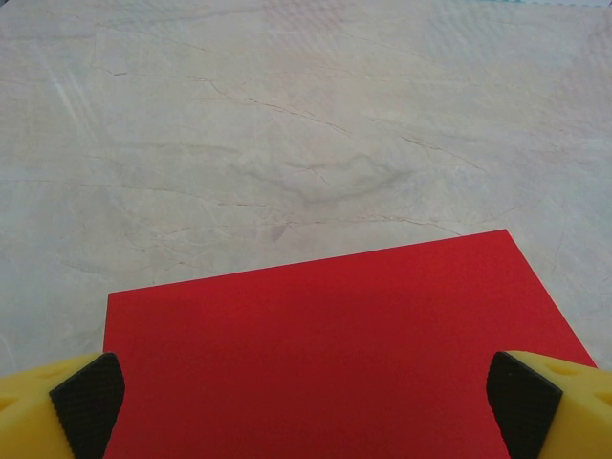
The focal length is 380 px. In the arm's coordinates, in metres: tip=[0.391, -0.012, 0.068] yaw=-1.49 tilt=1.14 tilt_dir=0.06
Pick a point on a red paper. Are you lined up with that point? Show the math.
Red paper: at (354, 356)
Where the gripper would land if lowered vertically: (296, 422)
Offset right in the image ≈ 0.023 m
Offset up in the image ≈ 0.024 m
Image right, in the arm's axes = (cos(yaw), sin(yaw)) = (cos(-1.49), sin(-1.49)) = (0.081, -0.997)
Image up, in the arm's axes = (-sin(yaw), cos(yaw)) = (0.997, 0.081)
Move = offset right × image right + offset up × image up = 0.023 × (0.081, -0.997) + 0.024 × (0.997, 0.081) = (0.026, -0.021) m
New position = tip + move = (0.391, -0.012) + (0.026, -0.021) = (0.417, -0.033) m
Length of the move = √(0.026² + (-0.021)²) = 0.033 m
Lined up (within 0.02 m)? 0.033 ≥ 0.02, so no
